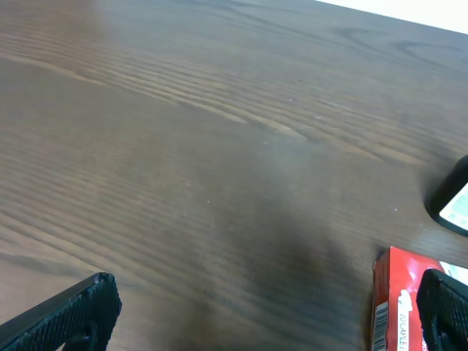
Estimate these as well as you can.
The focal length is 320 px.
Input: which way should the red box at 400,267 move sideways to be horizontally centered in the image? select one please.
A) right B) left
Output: B)
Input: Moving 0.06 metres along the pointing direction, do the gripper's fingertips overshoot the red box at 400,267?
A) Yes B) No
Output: B)
